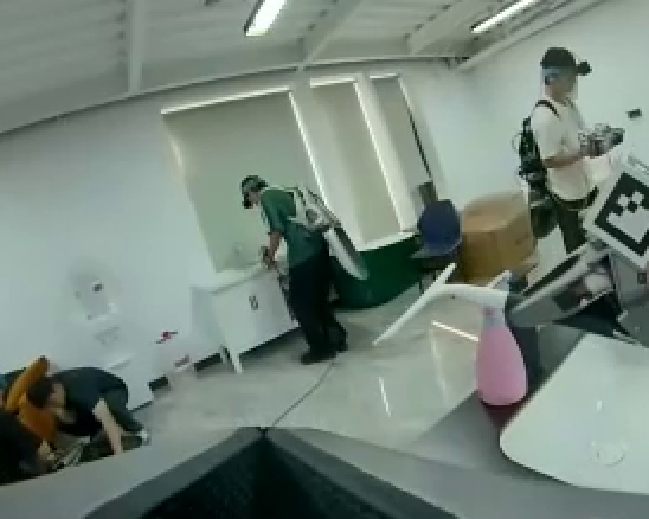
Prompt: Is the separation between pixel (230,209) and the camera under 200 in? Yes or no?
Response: yes

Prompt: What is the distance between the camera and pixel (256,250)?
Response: around 3582 mm

